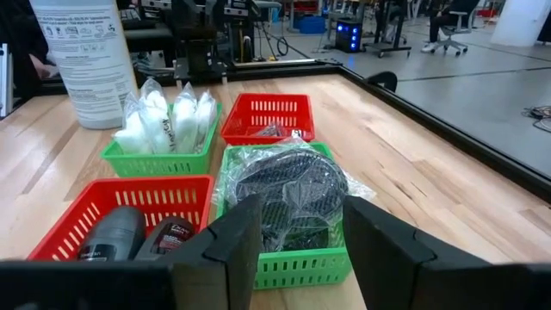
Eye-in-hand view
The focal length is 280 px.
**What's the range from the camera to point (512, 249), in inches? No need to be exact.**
About 10 in.

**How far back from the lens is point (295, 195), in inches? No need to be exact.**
About 9 in.

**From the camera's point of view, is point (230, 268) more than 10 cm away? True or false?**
False.

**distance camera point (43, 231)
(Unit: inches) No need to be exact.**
About 11 in.

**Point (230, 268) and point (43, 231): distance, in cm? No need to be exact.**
About 31 cm.

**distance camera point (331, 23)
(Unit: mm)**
About 5403 mm.

